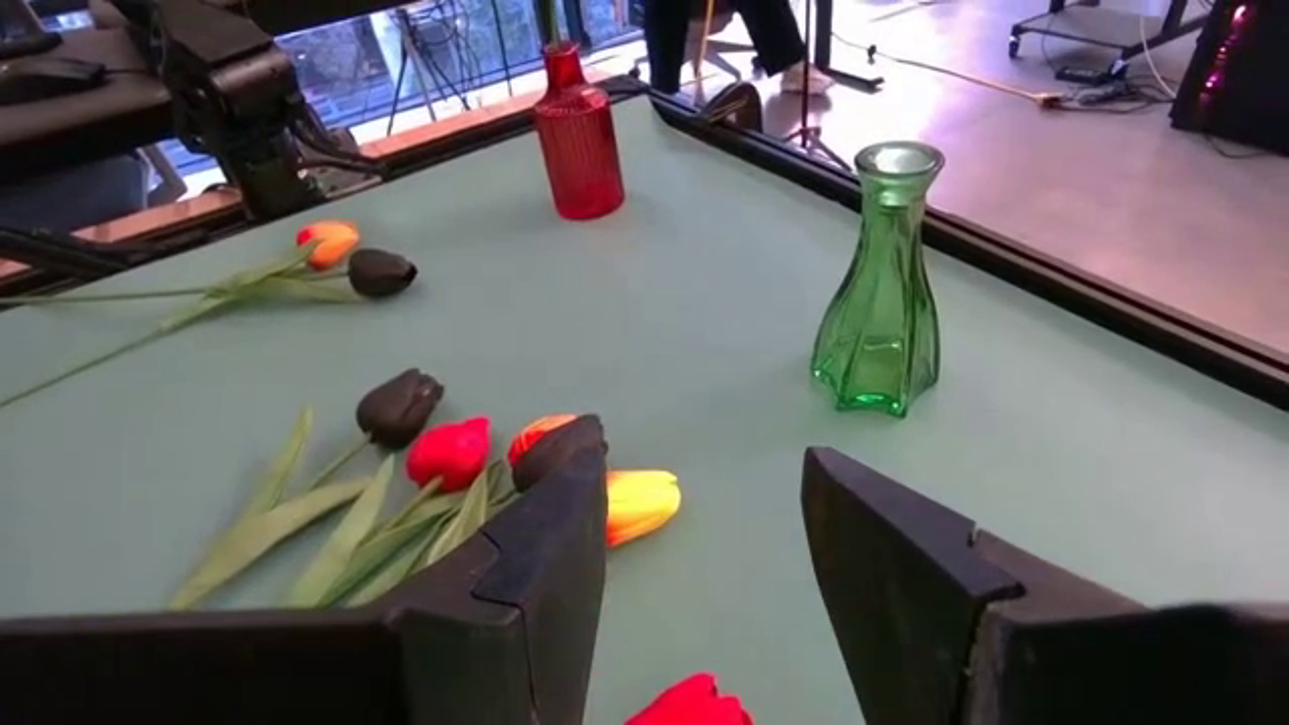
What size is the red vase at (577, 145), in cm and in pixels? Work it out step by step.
True span: about 12.9 cm
Endpoints: (561, 43), (589, 218)
Span in pixels = sqrt((589 - 561)^2 + (218 - 43)^2) = 177 px
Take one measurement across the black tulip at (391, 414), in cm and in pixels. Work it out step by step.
True span: about 4.4 cm
Endpoints: (371, 438), (426, 374)
Span in pixels = sqrt((426 - 371)^2 + (438 - 374)^2) = 84 px
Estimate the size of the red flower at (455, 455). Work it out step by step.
True span: about 3.9 cm
Endpoints: (407, 455), (486, 455)
Span in pixels = 486 - 407 = 79 px
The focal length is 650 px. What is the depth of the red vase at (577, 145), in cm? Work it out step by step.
Distance = focal length * true span / span in pixels = 650 * 12.9 / 177 = 47.4 cm
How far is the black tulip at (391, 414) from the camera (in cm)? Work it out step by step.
Distance = focal length * true span / span in pixels = 650 * 4.4 / 84 = 34.0 cm
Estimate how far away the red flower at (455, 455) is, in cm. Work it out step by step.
Distance = focal length * true span / span in pixels = 650 * 3.9 / 79 = 32.1 cm
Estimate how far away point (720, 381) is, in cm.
36.9
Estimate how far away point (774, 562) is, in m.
0.278
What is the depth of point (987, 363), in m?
0.354
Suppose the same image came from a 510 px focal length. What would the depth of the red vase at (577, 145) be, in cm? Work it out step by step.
Distance = focal length * true span / span in pixels = 510 * 12.9 / 177 = 37.2 cm
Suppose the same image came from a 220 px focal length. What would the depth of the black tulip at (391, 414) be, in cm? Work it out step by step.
Distance = focal length * true span / span in pixels = 220 * 4.4 / 84 = 11.5 cm
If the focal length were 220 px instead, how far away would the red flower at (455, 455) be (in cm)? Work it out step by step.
Distance = focal length * true span / span in pixels = 220 * 3.9 / 79 = 10.9 cm
